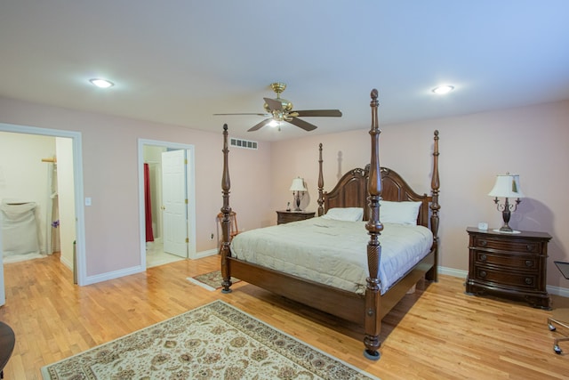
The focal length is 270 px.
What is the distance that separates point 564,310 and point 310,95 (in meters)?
3.37

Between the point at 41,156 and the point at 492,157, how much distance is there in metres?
7.94

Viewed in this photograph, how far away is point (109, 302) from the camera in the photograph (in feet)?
10.5

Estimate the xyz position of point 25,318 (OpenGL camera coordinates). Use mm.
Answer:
(-2718, -1343, -2816)

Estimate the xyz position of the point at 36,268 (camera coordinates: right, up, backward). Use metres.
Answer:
(-4.14, -1.31, -4.49)

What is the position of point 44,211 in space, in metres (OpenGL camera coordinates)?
(-4.83, -0.43, -5.42)

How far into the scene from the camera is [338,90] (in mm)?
2859

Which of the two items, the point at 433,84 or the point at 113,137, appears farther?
the point at 113,137

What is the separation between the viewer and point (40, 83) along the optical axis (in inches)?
103

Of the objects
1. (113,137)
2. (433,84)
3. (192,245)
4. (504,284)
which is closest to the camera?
(433,84)

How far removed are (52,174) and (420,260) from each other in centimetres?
679

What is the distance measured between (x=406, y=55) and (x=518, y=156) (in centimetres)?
267

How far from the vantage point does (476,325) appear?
8.76ft

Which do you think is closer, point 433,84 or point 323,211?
point 433,84

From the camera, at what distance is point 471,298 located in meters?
3.30

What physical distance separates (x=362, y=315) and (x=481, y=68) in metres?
2.34

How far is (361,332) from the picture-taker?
2.56 m

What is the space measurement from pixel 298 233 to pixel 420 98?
216 cm

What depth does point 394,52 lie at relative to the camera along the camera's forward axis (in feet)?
6.71

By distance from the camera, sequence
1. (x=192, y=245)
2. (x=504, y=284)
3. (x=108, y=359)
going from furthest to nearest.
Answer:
(x=192, y=245), (x=504, y=284), (x=108, y=359)

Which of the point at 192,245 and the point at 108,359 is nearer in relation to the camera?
the point at 108,359

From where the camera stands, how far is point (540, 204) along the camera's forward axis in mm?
3422

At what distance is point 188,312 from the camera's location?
2930 mm
